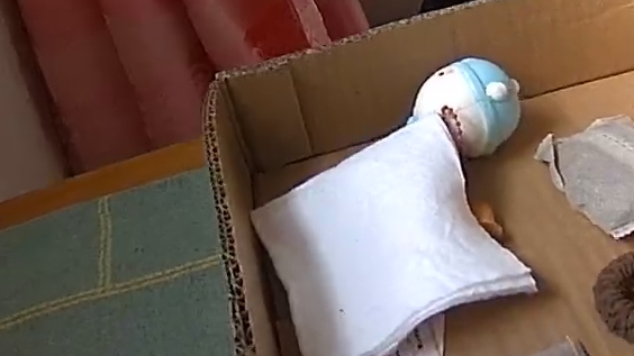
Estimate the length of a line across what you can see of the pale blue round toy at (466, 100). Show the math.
Physical size ≈ 4.6 cm
Opposite edges: (429, 76), (513, 131)
Size in the image = √((513 − 429)² + (131 − 76)²) = 100 px
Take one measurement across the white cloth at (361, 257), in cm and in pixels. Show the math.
Physical size ≈ 8.0 cm
Opposite edges: (287, 292), (469, 207)
Size in the image = √((469 − 287)² + (292 − 207)²) = 201 px
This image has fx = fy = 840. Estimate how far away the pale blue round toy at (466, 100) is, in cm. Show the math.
Distance = focal length × physical size / size in the image = 840 × 4.6 / 100 = 38.6 cm
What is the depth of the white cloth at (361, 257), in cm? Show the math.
Distance = focal length × physical size / size in the image = 840 × 8.0 / 201 = 33.4 cm
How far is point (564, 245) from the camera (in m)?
0.348
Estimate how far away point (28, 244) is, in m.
0.429
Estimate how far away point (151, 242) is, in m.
0.415
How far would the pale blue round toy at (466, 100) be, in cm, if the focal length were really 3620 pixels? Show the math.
Distance = focal length × physical size / size in the image = 3620 × 4.6 / 100 = 166.5 cm
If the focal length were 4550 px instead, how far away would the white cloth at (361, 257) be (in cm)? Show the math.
Distance = focal length × physical size / size in the image = 4550 × 8.0 / 201 = 181.1 cm
